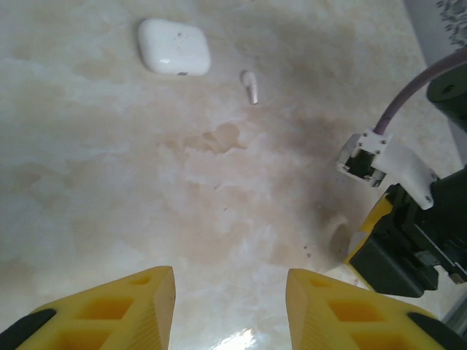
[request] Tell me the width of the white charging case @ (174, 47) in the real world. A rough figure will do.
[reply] Approx. 2 in
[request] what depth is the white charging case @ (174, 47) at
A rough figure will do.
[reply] Approx. 9 in
